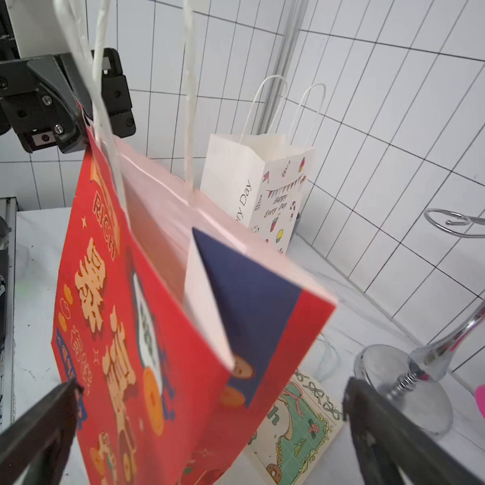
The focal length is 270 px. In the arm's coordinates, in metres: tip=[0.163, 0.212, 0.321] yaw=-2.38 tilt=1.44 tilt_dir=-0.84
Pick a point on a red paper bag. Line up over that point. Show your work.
Red paper bag: at (127, 315)
Where the gripper would land: below the image
Offset right in the image ≈ -0.038 m
Offset up in the image ≈ 0.035 m
Image right, in the arm's axes = (cos(yaw), sin(yaw)) = (cos(-2.38), sin(-2.38)) = (-0.724, -0.690)
Image up, in the arm's axes = (-sin(yaw), cos(yaw)) = (0.690, -0.724)
Move = offset right · image right + offset up · image up = -0.038 · (-0.724, -0.690) + 0.035 · (0.690, -0.724) = (0.052, 0.001) m
Target = tip + move = (0.163, 0.212) + (0.052, 0.001) = (0.215, 0.213) m
Distance to move = √(0.052² + 0.001²) = 0.052 m
Already lined up (within 0.02 m)? 0.052 ≥ 0.02, so no
